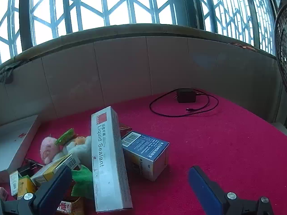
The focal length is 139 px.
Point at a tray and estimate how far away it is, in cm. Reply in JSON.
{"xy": [26, 140], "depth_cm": 32.6}
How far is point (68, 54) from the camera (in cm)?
40.7
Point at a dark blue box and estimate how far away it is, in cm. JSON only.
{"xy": [150, 155], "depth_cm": 20.1}
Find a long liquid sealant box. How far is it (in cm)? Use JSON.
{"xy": [108, 160], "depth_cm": 18.7}
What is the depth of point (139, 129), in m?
0.361
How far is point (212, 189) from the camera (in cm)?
7.0
